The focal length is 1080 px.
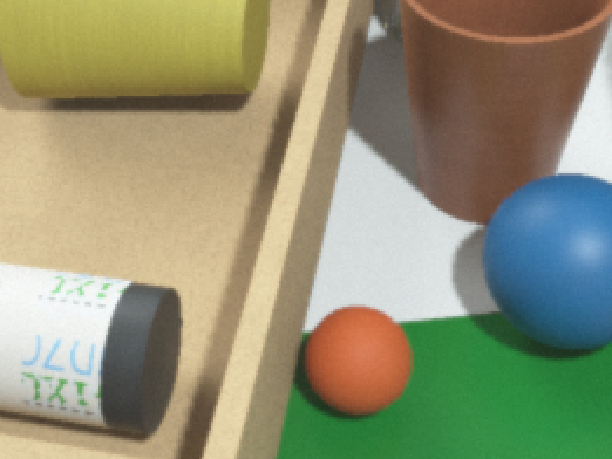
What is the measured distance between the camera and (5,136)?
52.4 centimetres

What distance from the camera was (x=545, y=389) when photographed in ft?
1.40

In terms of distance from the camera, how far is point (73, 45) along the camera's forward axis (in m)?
0.48

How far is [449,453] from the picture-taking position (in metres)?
0.41
